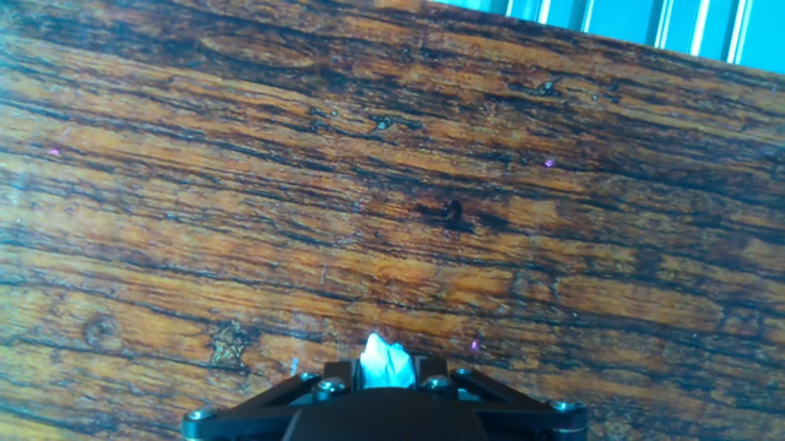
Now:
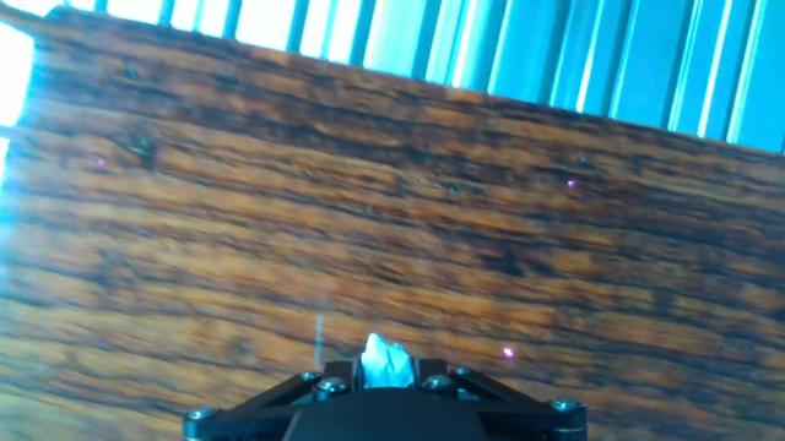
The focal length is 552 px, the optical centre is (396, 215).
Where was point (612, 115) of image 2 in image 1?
[585, 28]
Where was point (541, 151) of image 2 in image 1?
[495, 73]
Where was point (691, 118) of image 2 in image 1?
[682, 32]
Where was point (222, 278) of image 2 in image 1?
[81, 239]
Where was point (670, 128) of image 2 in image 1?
[657, 44]
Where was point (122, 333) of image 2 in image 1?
out of view
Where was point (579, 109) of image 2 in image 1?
[542, 20]
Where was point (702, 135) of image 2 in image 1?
[696, 53]
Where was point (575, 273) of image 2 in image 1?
[538, 228]
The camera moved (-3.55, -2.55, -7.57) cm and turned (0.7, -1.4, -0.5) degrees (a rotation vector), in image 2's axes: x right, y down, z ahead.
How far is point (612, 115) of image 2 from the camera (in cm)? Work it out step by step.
Match in image 1: (585, 28)
Lens distortion: small
Without the rotation = (585, 28) rotated by (-0.7, 1.4, 0.5) degrees = (601, 36)
Parallax in y = 36 − 115 = -79 px
Pixels from centre = 36 − 215 = -179 px
Depth = (focal length × move down − pixels from centre × move ahead) ÷ parallax = (552 × (-2.55) − (-179) × (-7.57)) ÷ (-79) = (-1407.6 − 1355.03) ÷ (-79) = -2762.63 ÷ (-79) = 35.0 cm
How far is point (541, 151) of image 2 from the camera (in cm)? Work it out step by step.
Match in image 1: (495, 73)
Lens distortion: small
Without the rotation = (495, 73) rotated by (-0.7, 1.4, 0.5) degrees = (510, 80)
Parallax in y = 80 − 151 = -71 px
Pixels from centre = 80 − 215 = -135 px
Depth = (focal length × move down − pixels from centre × move ahead) ÷ parallax = (552 × (-2.55) − (-135) × (-7.57)) ÷ (-71) = (-1407.6 − 1021.95) ÷ (-71) = -2429.55 ÷ (-71) = 34.2 cm
